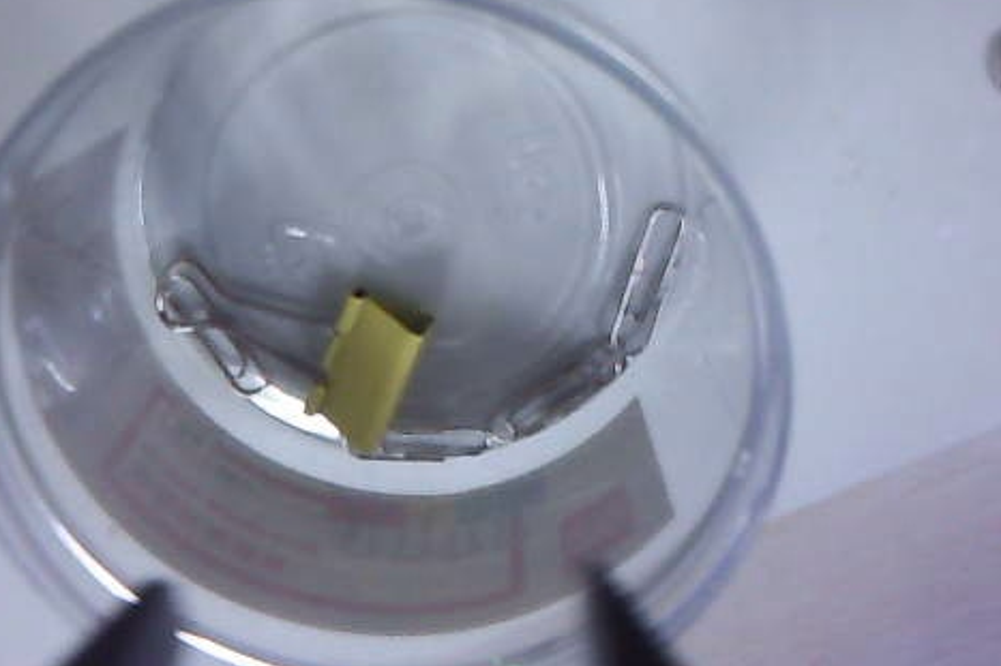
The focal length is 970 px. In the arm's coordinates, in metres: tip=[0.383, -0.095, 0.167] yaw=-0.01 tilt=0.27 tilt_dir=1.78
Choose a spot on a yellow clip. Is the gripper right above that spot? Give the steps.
Yellow clip: pixel (376, 345)
Spot straight below the gripper: (451, 307)
Offset right in the picture ~ -0.013 m
Offset up in the picture ~ -0.005 m
Picture right, in the arm's axes = (cos(yaw), sin(yaw)) = (cos(-0.01), sin(-0.01)) = (1.000, -0.010)
Picture up, in the arm's axes = (-sin(yaw), cos(yaw)) = (0.010, 1.000)
Move = offset right * picture right + offset up * picture up = -0.013 * (1.000, -0.010) + (-0.005) * (0.010, 1.000) = (-0.013, -0.005) m
Target = tip + move = (0.383, -0.095) + (-0.013, -0.005) = (0.370, -0.100) m
Length of the move = sqrt((-0.013)**2 + (-0.005)**2) = 0.014 m
Lined up (within 0.02 m)? 0.014 < 0.02, so yes
